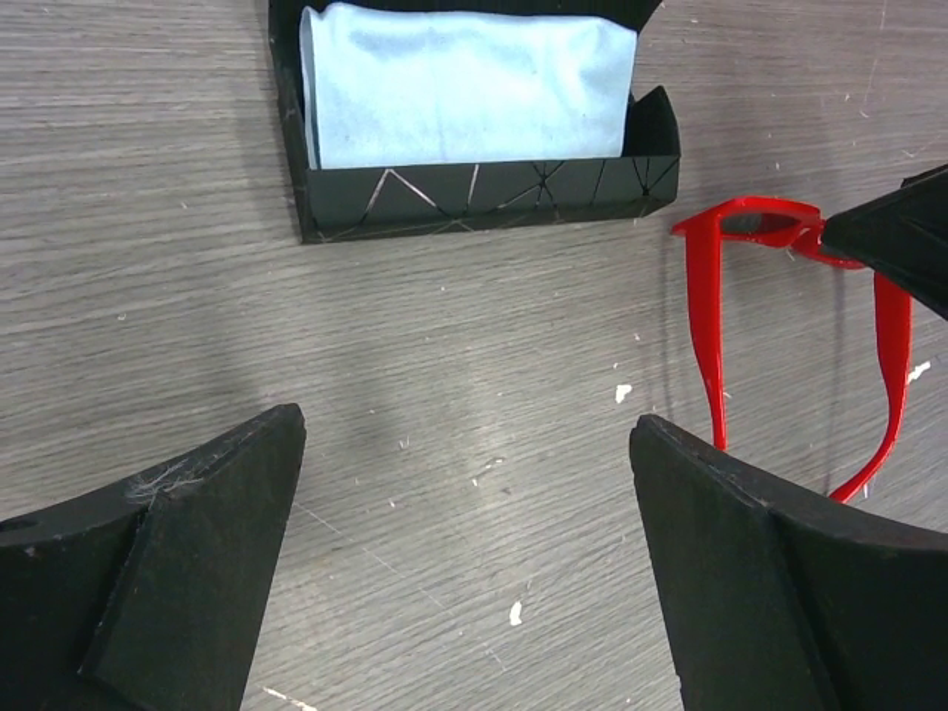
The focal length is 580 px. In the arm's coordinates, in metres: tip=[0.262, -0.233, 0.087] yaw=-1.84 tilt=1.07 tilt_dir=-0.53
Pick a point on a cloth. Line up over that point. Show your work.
Cloth: pixel (403, 88)
Where the gripper would land: (382, 426)
Offset right in the picture ~ -0.002 m
Offset up in the picture ~ 0.125 m
Picture right, in the arm's axes = (cos(yaw), sin(yaw)) = (cos(-1.84), sin(-1.84)) = (-0.266, -0.964)
Picture up, in the arm's axes = (-sin(yaw), cos(yaw)) = (0.964, -0.266)
Move = offset right * picture right + offset up * picture up = -0.002 * (-0.266, -0.964) + 0.125 * (0.964, -0.266) = (0.121, -0.031) m
New position = tip + move = (0.262, -0.233) + (0.121, -0.031) = (0.383, -0.264) m
Length of the move = sqrt(0.121**2 + (-0.031)**2) = 0.125 m
Already lined up (within 0.02 m)? 0.125 >= 0.02, so no
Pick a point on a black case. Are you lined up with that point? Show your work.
Black case: pixel (360, 203)
Where the gripper would land: (382, 426)
Offset right in the picture ~ -0.019 m
Offset up in the picture ~ 0.073 m
Picture right, in the arm's axes = (cos(yaw), sin(yaw)) = (cos(-1.84), sin(-1.84)) = (-0.266, -0.964)
Picture up, in the arm's axes = (-sin(yaw), cos(yaw)) = (0.964, -0.266)
Move = offset right * picture right + offset up * picture up = -0.019 * (-0.266, -0.964) + 0.073 * (0.964, -0.266) = (0.075, -0.001) m
New position = tip + move = (0.262, -0.233) + (0.075, -0.001) = (0.337, -0.234) m
Length of the move = sqrt(0.075**2 + (-0.001)**2) = 0.075 m
Lined up (within 0.02 m)? 0.075 >= 0.02, so no
